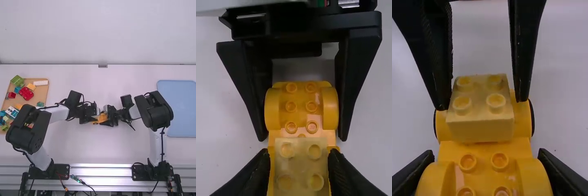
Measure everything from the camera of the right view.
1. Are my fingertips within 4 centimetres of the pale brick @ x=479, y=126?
Yep.
